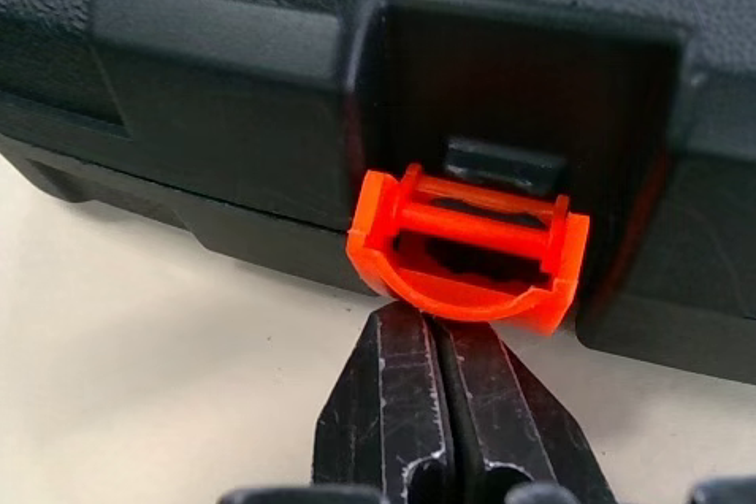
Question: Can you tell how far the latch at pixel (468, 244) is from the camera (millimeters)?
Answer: approx. 81 mm

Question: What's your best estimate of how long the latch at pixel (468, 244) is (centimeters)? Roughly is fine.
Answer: approx. 3 cm

